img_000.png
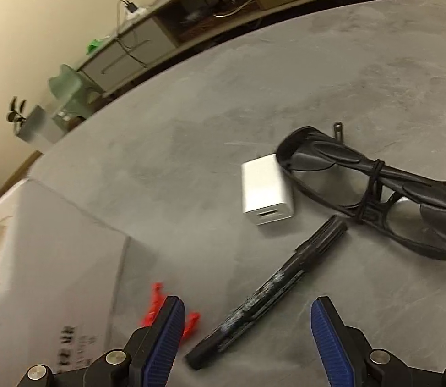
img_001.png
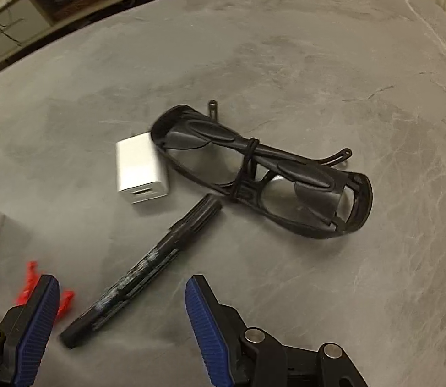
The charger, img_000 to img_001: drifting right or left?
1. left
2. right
1
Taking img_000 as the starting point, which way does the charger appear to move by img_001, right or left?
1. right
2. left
2
